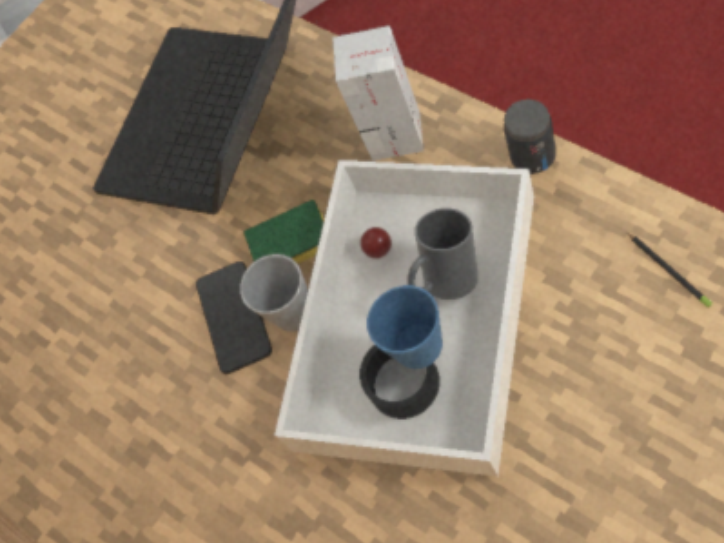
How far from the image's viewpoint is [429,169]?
4.262 feet

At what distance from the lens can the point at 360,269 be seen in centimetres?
134.5

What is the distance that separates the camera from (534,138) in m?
1.262

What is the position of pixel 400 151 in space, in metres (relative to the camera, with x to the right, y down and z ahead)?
(0.054, -0.171, 1.398)

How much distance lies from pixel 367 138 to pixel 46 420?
0.572 meters

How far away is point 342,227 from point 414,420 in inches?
11.17

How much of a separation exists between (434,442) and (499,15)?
1.330 meters

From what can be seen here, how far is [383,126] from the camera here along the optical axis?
4.391 ft

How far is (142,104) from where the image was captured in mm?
1549

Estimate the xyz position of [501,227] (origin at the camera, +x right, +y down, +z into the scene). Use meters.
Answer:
(0.188, -0.059, 1.318)

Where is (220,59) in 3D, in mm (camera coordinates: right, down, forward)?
(-221, -333, 1549)

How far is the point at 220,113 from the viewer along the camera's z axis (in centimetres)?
150.3

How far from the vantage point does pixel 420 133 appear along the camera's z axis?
4.556 ft

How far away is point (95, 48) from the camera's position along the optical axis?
1.640 m

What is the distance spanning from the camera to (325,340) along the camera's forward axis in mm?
1314
